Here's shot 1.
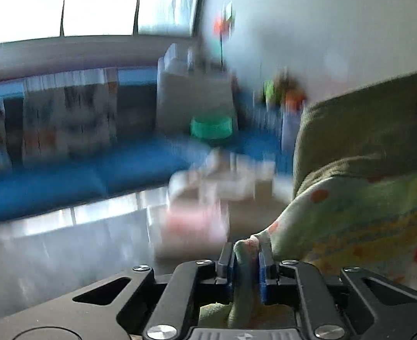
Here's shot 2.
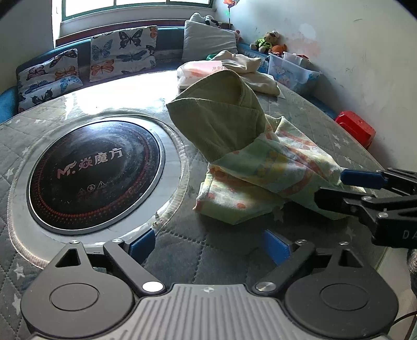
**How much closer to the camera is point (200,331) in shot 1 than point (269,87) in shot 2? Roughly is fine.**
0.4 m

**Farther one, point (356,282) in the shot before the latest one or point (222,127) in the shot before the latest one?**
point (222,127) in the shot before the latest one

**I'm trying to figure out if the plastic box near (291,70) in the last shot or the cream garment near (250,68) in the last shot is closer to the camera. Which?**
the cream garment

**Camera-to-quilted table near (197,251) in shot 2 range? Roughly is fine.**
0.2 m

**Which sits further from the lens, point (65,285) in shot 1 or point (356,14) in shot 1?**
point (356,14) in shot 1

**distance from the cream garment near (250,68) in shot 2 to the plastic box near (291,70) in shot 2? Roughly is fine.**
1.1 m

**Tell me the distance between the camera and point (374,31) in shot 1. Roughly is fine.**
1.3 m

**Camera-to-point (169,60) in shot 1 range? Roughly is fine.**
2.0 m

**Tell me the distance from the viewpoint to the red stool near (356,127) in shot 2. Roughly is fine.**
1.0 m

